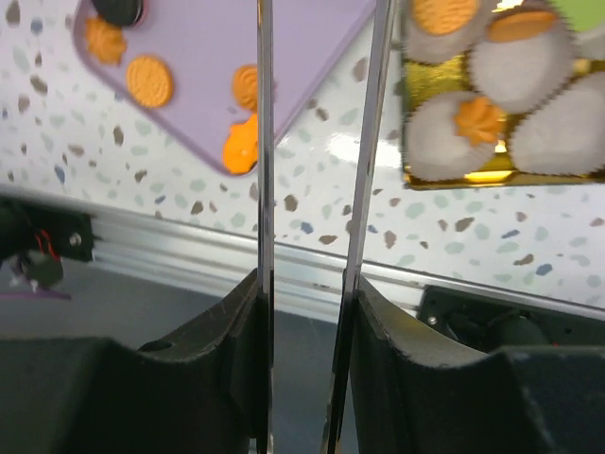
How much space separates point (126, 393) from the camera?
4.0cm

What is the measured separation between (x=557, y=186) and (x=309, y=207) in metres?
0.235

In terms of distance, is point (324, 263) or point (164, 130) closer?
point (164, 130)

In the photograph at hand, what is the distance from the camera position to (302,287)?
0.435m

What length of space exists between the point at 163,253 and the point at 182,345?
1.350 ft

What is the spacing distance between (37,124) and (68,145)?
40 mm

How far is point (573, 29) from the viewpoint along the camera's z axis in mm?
262

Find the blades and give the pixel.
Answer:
[266,57]

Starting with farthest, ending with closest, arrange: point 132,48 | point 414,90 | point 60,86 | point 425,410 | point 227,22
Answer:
1. point 60,86
2. point 132,48
3. point 227,22
4. point 414,90
5. point 425,410

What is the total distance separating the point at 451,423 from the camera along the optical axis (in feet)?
0.160

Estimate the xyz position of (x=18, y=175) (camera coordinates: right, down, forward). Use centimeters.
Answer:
(-35.9, -7.1, 45.2)

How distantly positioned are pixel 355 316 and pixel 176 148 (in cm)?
34.2

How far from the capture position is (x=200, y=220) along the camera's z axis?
0.428m

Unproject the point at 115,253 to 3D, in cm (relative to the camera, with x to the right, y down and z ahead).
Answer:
(-24.6, 2.5, 46.8)

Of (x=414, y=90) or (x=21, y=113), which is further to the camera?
(x=21, y=113)

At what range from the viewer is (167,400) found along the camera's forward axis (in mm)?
50

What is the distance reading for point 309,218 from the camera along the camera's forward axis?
40.0 cm

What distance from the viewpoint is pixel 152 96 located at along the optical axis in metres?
0.361
